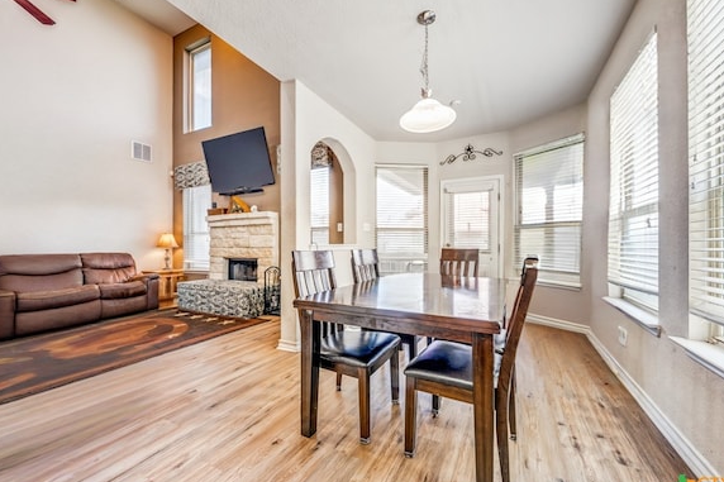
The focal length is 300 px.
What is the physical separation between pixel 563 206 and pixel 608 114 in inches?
47.7

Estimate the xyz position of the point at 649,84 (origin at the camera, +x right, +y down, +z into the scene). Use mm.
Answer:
(1896, -1032, 1887)

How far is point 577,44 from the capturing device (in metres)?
2.42

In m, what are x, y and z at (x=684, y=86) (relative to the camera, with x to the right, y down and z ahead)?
(1.68, -0.81, 1.49)

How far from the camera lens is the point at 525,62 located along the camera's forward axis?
8.74ft

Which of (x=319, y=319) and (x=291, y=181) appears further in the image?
(x=291, y=181)

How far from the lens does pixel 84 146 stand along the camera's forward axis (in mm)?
4920

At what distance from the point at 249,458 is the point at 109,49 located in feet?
22.1

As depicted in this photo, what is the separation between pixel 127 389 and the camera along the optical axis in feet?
7.51

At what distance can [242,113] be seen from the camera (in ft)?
17.5

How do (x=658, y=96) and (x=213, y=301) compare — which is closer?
(x=658, y=96)

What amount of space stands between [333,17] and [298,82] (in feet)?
3.35

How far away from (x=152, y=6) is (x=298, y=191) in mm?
5309

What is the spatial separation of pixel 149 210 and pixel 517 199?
20.7ft

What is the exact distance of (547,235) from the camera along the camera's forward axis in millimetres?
3820

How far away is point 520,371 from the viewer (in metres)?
2.46

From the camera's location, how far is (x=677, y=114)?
1537 mm

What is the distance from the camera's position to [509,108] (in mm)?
3549

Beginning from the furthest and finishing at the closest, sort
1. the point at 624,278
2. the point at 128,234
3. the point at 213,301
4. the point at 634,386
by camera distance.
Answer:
the point at 128,234, the point at 213,301, the point at 624,278, the point at 634,386

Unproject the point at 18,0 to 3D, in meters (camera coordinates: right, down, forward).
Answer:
(-2.97, -2.09, 2.79)

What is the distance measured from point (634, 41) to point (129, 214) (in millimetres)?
6981

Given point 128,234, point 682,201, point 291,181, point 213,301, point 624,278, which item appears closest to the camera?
point 682,201

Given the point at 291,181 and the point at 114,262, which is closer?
the point at 291,181
